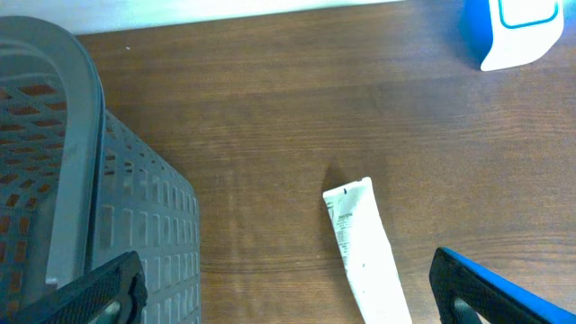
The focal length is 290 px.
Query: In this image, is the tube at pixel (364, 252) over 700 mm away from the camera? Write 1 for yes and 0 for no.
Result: 0
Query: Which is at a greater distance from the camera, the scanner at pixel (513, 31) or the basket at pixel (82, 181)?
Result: scanner
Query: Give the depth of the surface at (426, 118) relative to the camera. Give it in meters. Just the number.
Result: 0.428
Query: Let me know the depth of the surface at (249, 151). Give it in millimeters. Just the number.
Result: 443
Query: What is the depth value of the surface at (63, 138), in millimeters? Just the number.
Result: 296
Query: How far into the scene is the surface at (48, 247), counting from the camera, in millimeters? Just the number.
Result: 400
